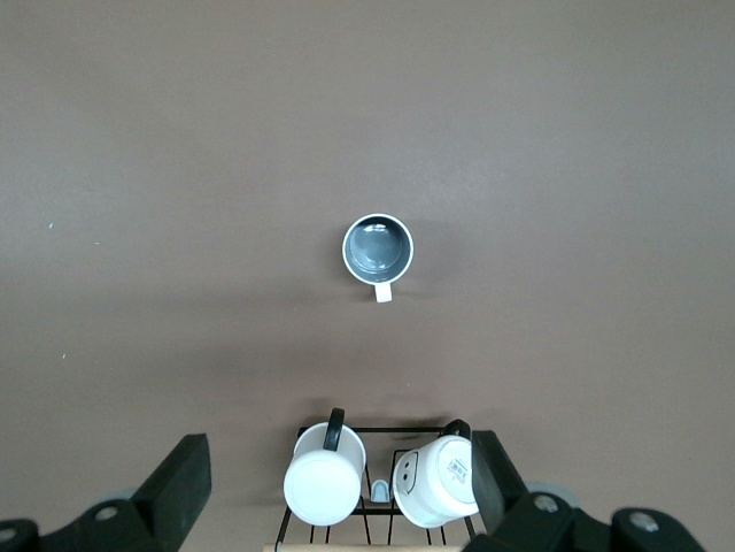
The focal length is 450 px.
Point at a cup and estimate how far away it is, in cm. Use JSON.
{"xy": [323, 483], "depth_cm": 49.0}
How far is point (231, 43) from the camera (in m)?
0.57
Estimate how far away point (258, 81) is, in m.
0.58
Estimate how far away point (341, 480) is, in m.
0.49
